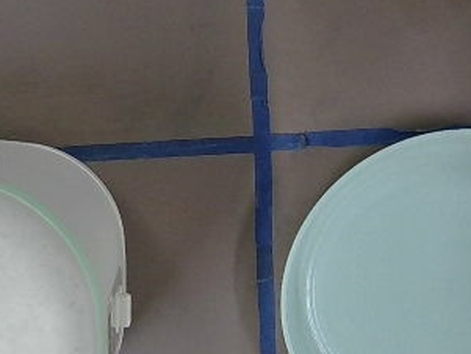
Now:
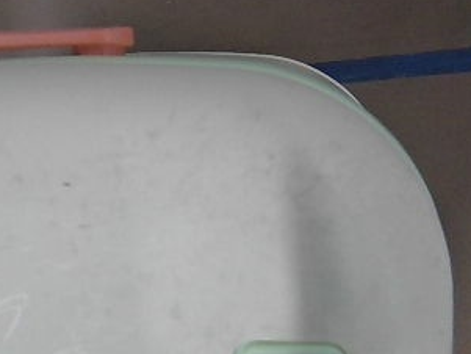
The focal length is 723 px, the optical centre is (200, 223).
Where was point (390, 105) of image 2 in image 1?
[134, 178]
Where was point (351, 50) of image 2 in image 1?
[104, 137]
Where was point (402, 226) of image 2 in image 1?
[46, 283]
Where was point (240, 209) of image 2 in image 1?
out of view
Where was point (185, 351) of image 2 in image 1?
out of view
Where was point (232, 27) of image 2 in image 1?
[15, 116]
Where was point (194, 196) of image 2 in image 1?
out of view
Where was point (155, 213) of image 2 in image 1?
out of view
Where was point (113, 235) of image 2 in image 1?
out of view
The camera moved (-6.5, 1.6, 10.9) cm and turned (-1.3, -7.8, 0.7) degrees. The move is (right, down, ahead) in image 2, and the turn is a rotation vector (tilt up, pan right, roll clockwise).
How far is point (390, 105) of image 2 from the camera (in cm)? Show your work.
Same point in image 1: (134, 178)
Lens distortion: small
With the camera's turn undone = (134, 178) rotated by (1.3, 7.8, -0.7) degrees = (232, 162)
Shift in x = 232 − 390 = -158 px
Pixels from centre = 232 − 200 = 32 px
Depth = (focal length × move right − pixels from centre × move ahead) ÷ shift = (723 × (-6.5) − 32 × 10.9) ÷ (-158) = (-4699.5 − 348.8) ÷ (-158) = -5048.3 ÷ (-158) = 32.0 cm
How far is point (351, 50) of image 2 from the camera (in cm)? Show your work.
Same point in image 1: (104, 137)
Lens distortion: small
With the camera's turn undone = (104, 137) rotated by (1.3, 7.8, -0.7) degrees = (202, 122)
Shift in x = 202 − 351 = -149 px
Pixels from centre = 202 − 200 = 2 px
Depth = (focal length × move right − pixels from centre × move ahead) ÷ shift = (723 × (-6.5) − 2 × 10.9) ÷ (-149) = (-4699.5 − 21.8) ÷ (-149) = -4721.3 ÷ (-149) = 31.7 cm
